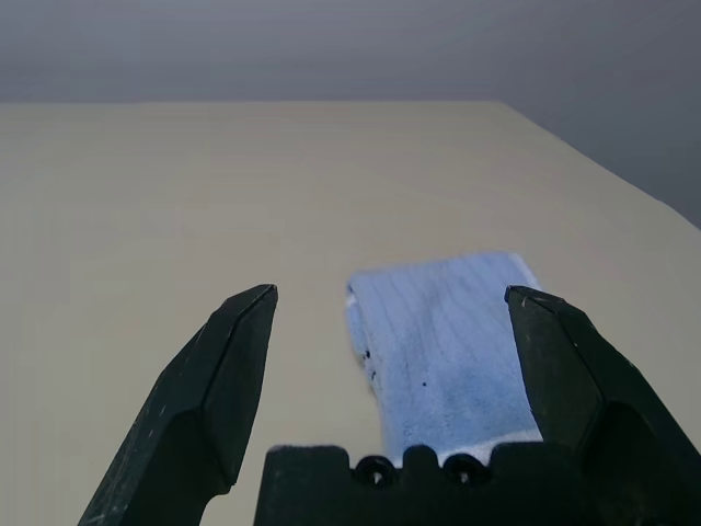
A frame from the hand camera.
A straight line from the blue cloth located at column 455, row 334 to pixel column 426, row 437 would be 6.5 cm long.
In terms of distance to the camera, between the blue cloth located at column 455, row 334 and pixel column 598, row 137 the larger belongs to pixel column 598, row 137.
The distance from the camera to pixel column 291, row 401 is 24.1 cm.
From the lens, pixel column 418, row 150 is about 66.3 cm away.
